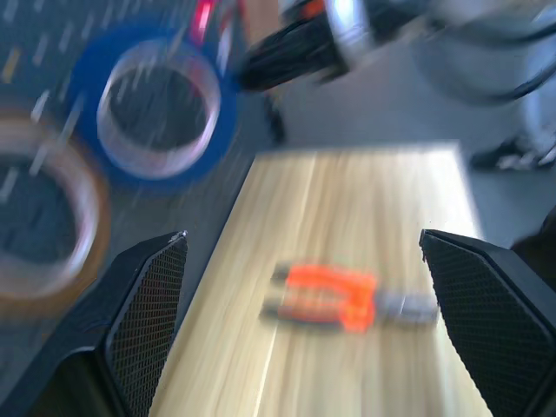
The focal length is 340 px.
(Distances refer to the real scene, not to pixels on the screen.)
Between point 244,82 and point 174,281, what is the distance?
0.734ft

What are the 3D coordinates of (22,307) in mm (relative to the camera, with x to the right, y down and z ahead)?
(-126, 48, 166)

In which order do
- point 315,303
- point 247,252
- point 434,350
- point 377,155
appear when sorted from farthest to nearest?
1. point 377,155
2. point 247,252
3. point 315,303
4. point 434,350

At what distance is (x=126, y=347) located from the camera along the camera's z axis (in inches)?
2.45

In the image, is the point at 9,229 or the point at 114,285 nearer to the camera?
the point at 114,285

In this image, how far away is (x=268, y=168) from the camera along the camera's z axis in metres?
0.53

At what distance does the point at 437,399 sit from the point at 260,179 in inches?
13.79

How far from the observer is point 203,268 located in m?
0.40

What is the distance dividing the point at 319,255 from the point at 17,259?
27.0 cm

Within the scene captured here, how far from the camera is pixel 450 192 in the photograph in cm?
40.4

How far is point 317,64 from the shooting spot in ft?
0.84

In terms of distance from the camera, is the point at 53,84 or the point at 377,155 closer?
the point at 53,84

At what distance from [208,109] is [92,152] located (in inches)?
3.49

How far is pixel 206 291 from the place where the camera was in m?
0.37

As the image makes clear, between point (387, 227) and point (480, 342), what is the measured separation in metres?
0.32

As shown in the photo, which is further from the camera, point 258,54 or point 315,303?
point 315,303

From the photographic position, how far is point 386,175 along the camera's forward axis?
45.3cm

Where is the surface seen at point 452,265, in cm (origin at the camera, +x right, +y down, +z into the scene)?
(4.5, 1.4, 8.8)

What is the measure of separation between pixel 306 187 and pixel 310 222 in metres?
0.07

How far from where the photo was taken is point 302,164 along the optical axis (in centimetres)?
51.5

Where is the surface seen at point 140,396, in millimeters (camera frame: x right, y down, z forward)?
(-27, 37, 67)

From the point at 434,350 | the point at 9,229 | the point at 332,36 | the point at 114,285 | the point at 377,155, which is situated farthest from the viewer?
the point at 377,155

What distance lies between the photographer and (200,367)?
31.0 cm
